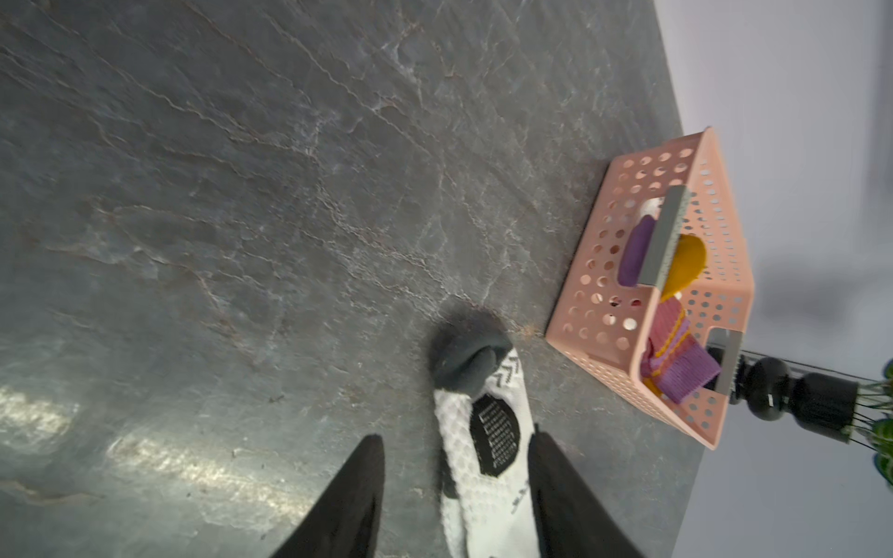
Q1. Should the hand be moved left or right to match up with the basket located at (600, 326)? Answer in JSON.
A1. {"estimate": "right"}

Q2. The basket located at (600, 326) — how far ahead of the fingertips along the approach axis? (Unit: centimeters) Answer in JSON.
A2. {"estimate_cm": 14.1}

